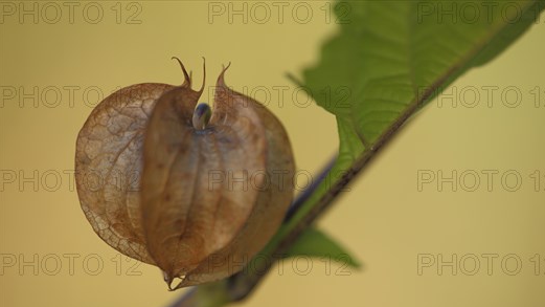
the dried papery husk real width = 1.1 in
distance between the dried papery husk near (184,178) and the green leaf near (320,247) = 1.0 in
